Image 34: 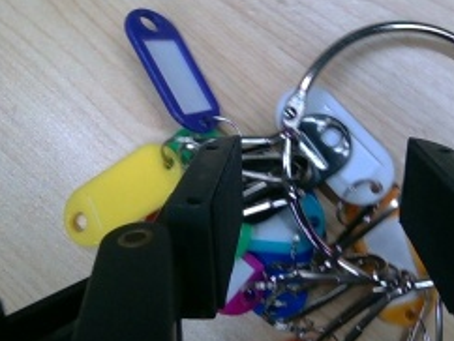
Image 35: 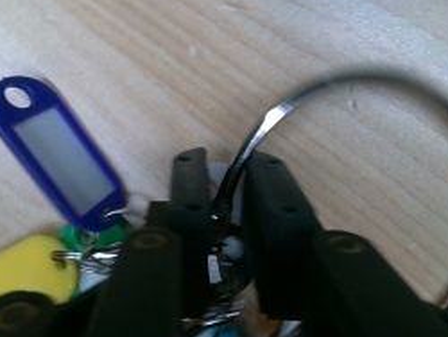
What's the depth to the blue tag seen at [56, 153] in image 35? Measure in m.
0.104 m

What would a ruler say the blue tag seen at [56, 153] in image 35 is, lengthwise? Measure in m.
0.048 m

